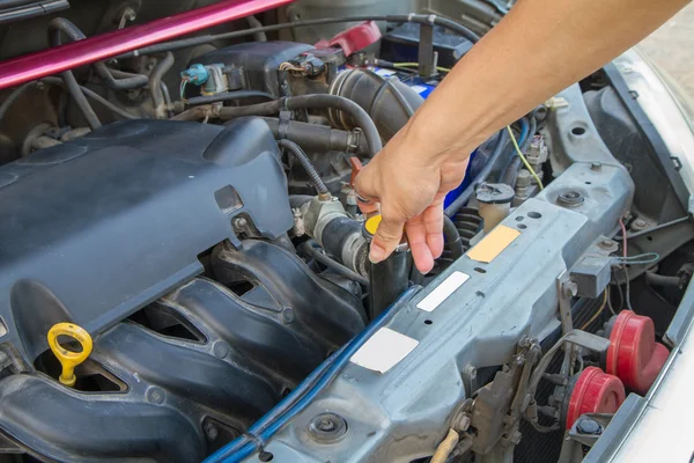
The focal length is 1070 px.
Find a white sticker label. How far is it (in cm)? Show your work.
Location: (383, 350)
Edges: (352, 362), (414, 339)
Span in pixels = √((414 − 352)² + (362 − 339)²) = 66 px
True span ≈ 6.5 cm
Depth = focal length × true span / span in pixels = 1070 × 6.5 / 66 = 105.4 cm
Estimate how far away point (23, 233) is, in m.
1.027
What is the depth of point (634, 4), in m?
0.834
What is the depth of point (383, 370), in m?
1.022
